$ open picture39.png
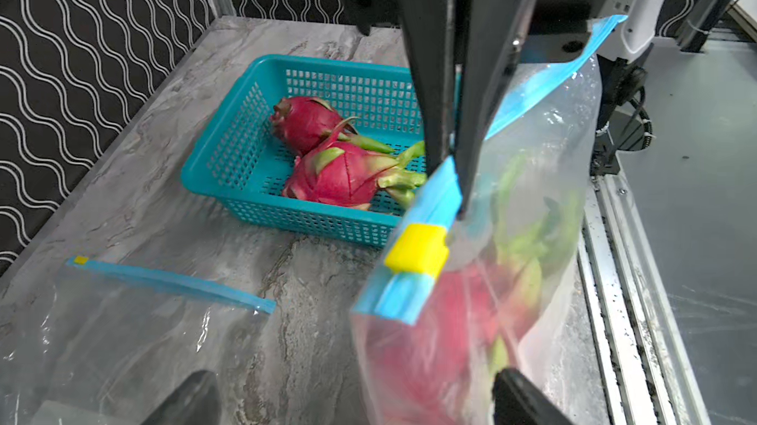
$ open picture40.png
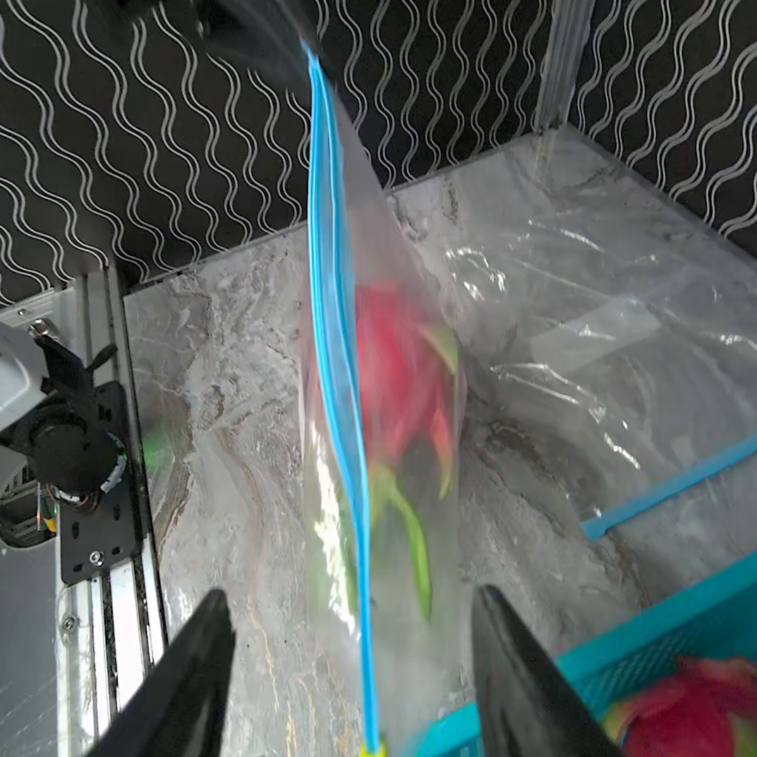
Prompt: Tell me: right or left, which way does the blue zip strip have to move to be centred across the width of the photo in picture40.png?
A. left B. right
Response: A.

